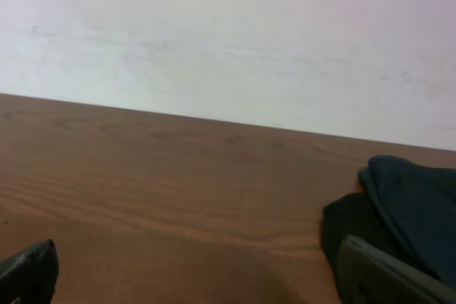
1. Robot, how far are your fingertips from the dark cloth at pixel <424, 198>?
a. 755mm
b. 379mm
b
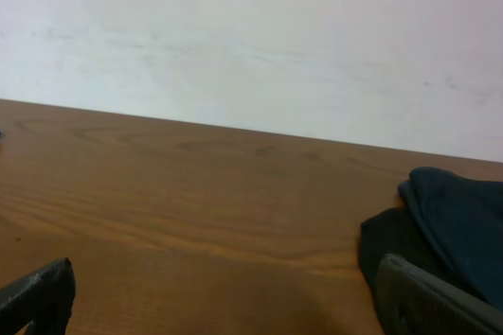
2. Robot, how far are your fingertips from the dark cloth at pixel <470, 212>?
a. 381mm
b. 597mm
a
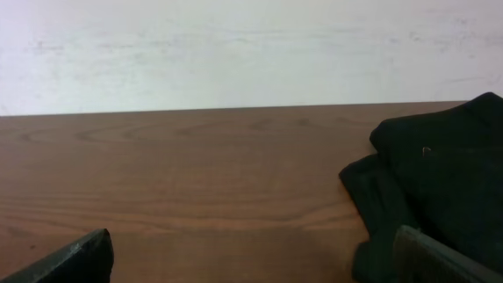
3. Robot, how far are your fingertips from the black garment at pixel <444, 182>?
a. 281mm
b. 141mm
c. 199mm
a
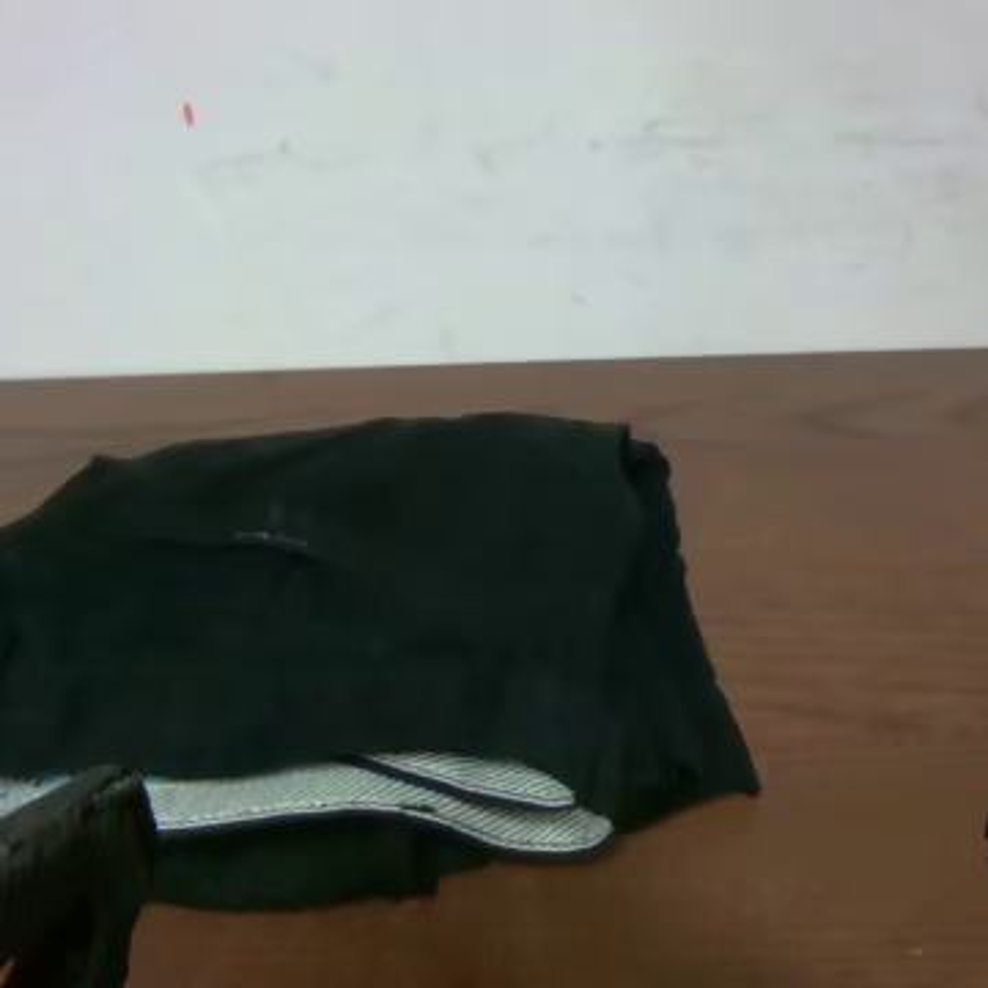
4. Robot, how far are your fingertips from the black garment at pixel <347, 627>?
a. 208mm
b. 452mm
a
